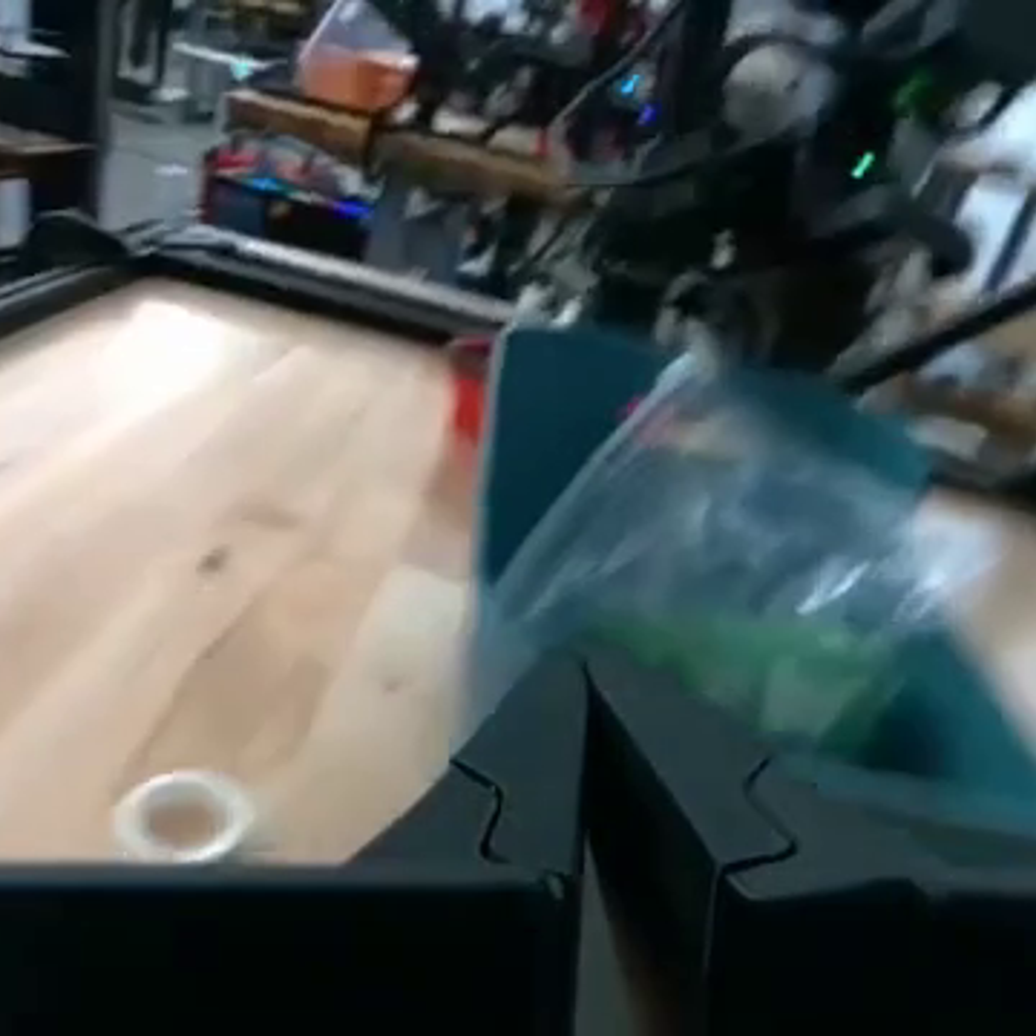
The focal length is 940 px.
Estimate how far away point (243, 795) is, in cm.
29.6
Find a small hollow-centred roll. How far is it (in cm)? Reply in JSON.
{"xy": [185, 815], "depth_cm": 28.0}
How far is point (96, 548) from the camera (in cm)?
39.5
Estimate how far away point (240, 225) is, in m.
2.634
